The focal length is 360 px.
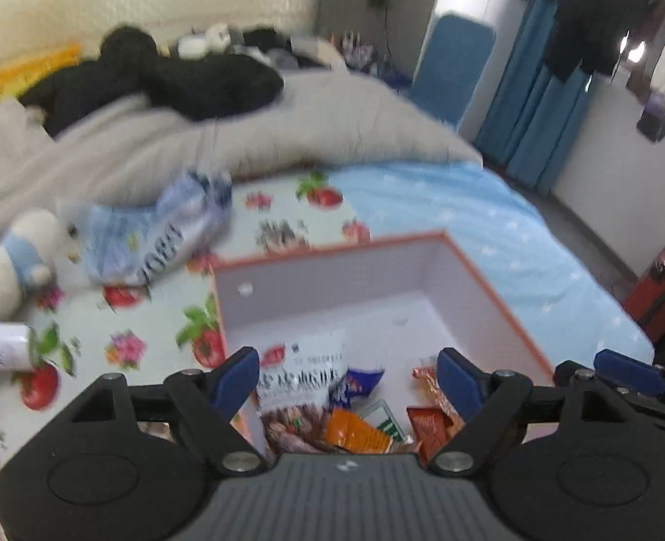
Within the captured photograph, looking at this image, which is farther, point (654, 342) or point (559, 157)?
point (559, 157)

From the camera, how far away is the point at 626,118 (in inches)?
54.32

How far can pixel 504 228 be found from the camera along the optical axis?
711 mm

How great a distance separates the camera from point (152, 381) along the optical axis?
37.7cm

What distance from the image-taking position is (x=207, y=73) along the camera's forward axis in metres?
0.741

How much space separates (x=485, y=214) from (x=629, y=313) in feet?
3.827

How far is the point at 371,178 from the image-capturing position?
74.0 centimetres

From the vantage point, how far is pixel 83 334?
392 mm

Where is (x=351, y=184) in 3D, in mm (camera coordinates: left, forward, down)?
(-38, 717, -173)

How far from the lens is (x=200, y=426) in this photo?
2.79 inches

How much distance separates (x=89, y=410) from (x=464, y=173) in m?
0.881

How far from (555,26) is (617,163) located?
1.112m

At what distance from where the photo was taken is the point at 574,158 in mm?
1800

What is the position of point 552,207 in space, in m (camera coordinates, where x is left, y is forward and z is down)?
(-1.427, 2.026, -0.414)

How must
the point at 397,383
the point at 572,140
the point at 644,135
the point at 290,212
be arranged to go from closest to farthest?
the point at 397,383 → the point at 290,212 → the point at 644,135 → the point at 572,140

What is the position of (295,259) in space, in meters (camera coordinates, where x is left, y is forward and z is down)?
(0.042, 0.408, -0.013)

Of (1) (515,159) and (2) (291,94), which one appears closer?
(2) (291,94)

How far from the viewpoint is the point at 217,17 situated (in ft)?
4.490

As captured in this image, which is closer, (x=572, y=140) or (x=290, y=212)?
(x=290, y=212)

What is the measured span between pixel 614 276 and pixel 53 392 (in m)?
2.405

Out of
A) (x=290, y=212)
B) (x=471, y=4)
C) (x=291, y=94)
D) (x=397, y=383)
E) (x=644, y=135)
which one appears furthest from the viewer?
(x=471, y=4)

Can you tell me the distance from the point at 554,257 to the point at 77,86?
120.1 cm

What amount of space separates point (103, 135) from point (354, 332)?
58.2 cm
